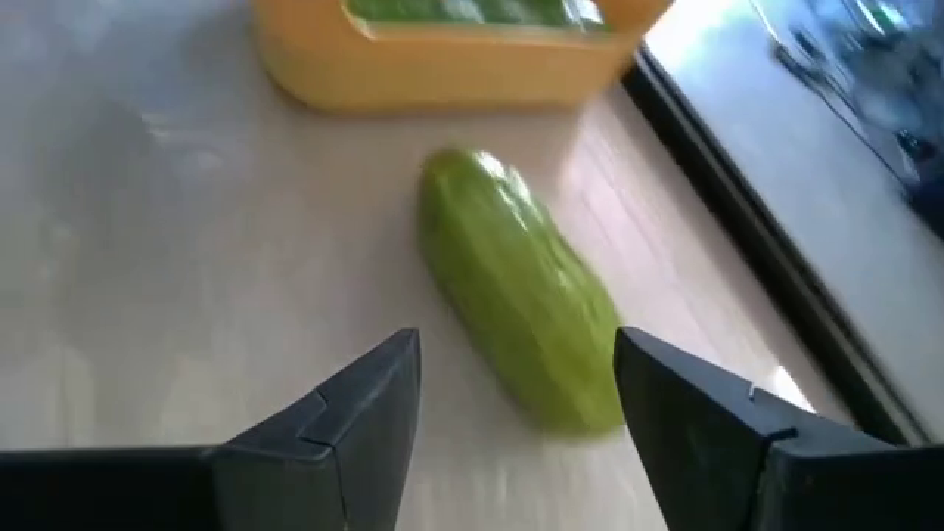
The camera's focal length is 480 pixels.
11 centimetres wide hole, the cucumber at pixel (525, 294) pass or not yes
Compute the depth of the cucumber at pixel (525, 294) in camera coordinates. 15.5 centimetres
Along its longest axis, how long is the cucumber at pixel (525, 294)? 11.3 centimetres
